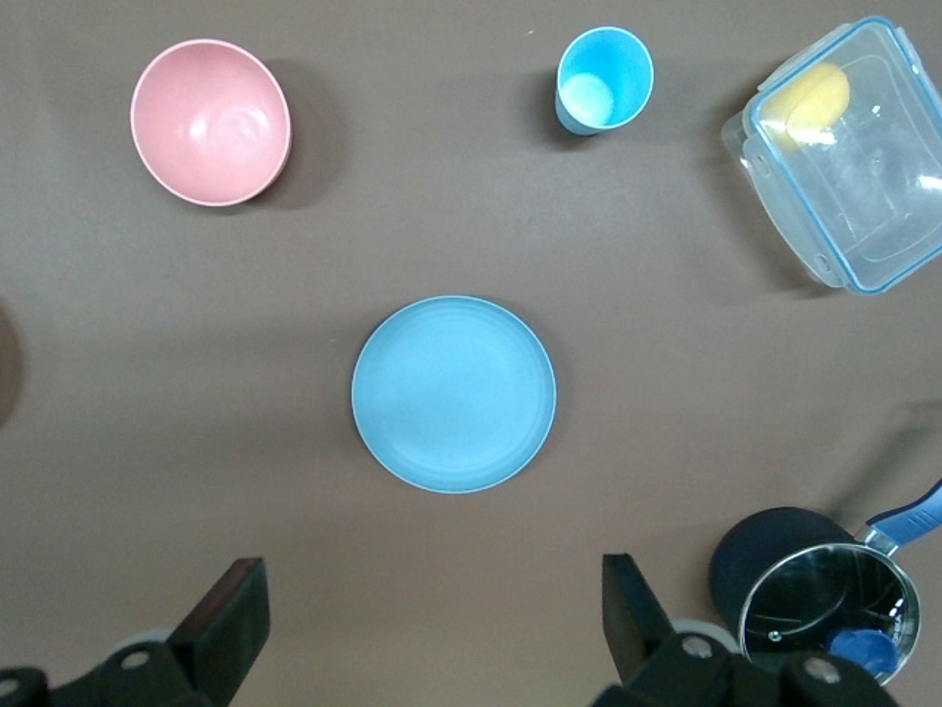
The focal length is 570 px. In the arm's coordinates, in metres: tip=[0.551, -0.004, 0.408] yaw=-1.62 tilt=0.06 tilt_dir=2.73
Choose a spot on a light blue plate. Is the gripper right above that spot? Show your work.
Light blue plate: at (454, 394)
Where the gripper would land: (468, 343)
Error right in the image ≈ -0.015 m
Error up in the image ≈ -0.053 m
Image right, in the arm's axes = (cos(yaw), sin(yaw)) = (cos(-1.62), sin(-1.62)) = (-0.049, -0.999)
Image up, in the arm's axes = (-sin(yaw), cos(yaw)) = (0.999, -0.049)
Move = error right · image right + error up · image up = -0.015 · (-0.049, -0.999) + (-0.053) · (0.999, -0.049) = (-0.052, 0.018) m
Goal = tip + move = (0.551, -0.004) + (-0.052, 0.018) = (0.499, 0.014) m
Distance to move = √((-0.052)² + 0.018²) = 0.055 m
Lined up (within 0.02 m)? 0.055 ≥ 0.02, so no
